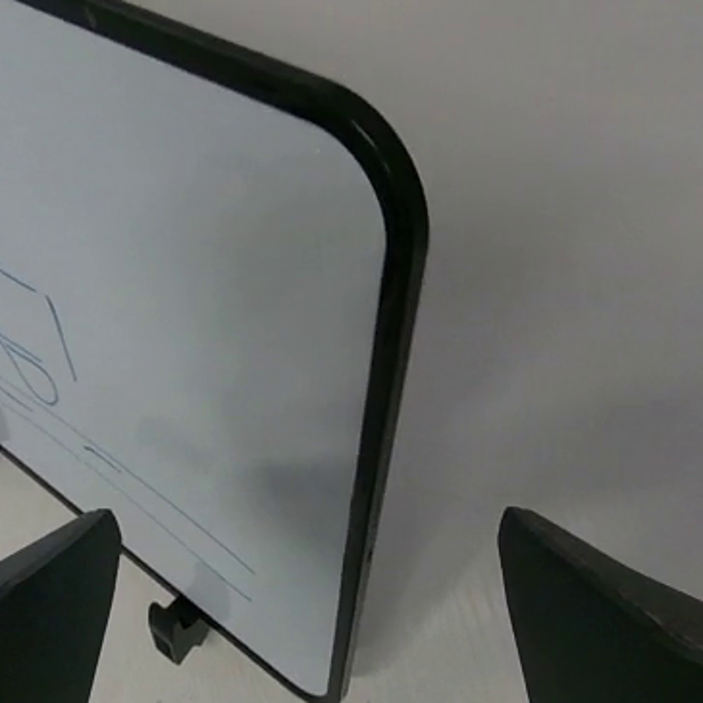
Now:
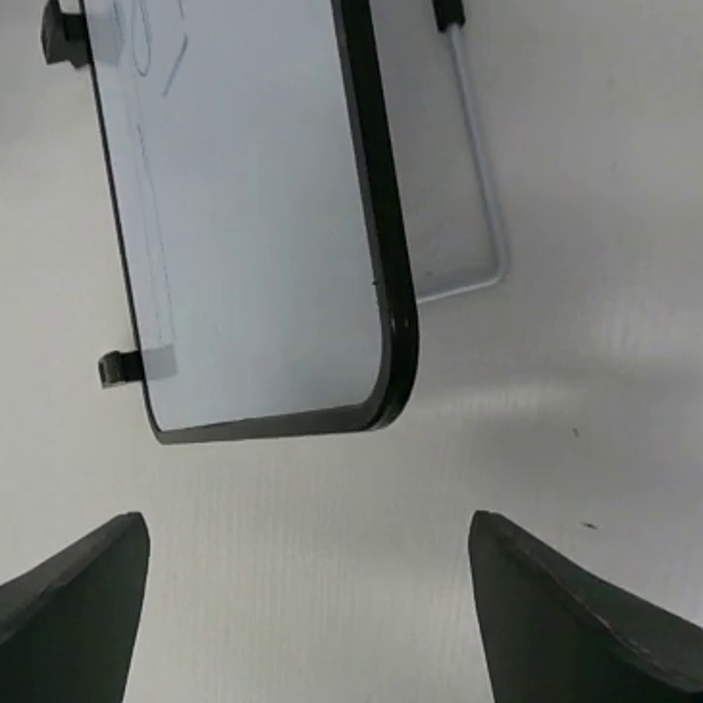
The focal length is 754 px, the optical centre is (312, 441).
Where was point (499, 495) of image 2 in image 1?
out of view
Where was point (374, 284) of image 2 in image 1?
moved
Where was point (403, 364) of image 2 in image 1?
moved
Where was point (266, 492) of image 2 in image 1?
out of view
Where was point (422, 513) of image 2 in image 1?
out of view
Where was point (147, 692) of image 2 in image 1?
out of view
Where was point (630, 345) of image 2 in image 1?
out of view
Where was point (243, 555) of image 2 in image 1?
out of view
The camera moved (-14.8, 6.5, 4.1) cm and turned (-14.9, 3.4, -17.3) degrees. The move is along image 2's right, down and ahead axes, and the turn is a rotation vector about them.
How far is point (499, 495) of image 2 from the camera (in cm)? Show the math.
Same point in image 1: out of view, so can't triangulate
Depth by eye ≈ 28.8 cm
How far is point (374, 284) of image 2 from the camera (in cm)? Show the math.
Same point in image 1: it moved, so can't triangulate
Depth by eye ≈ 14.2 cm
